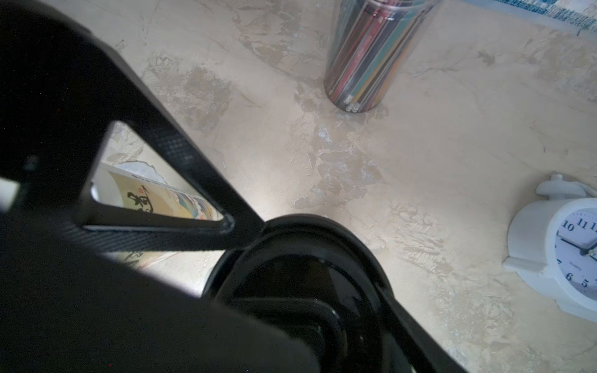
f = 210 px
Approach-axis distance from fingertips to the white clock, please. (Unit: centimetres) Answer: Something like 11.7 cm.
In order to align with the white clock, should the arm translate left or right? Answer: Right for the white clock.
